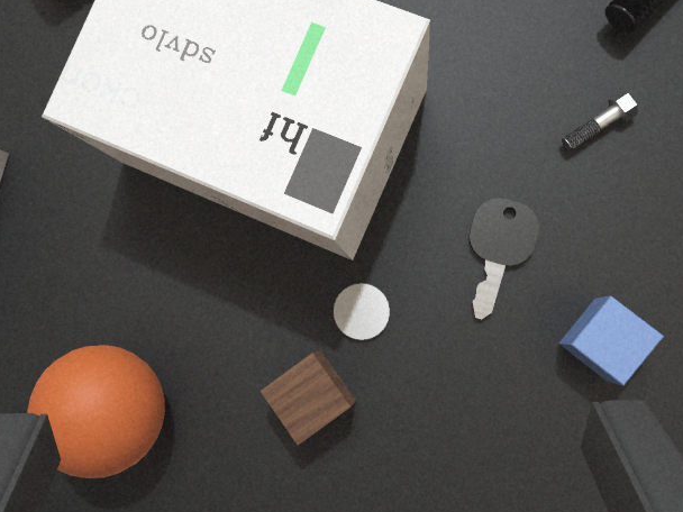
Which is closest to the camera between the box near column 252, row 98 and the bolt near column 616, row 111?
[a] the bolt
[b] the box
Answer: b
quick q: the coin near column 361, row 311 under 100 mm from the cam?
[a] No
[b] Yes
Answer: a
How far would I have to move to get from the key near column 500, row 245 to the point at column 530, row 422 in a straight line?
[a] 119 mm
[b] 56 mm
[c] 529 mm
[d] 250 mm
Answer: b
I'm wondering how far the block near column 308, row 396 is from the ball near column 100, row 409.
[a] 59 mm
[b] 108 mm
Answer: a
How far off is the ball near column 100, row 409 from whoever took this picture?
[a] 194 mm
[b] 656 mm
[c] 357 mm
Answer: a
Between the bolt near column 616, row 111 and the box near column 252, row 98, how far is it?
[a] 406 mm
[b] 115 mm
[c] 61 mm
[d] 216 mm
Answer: b
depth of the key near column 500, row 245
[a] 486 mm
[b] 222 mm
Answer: b
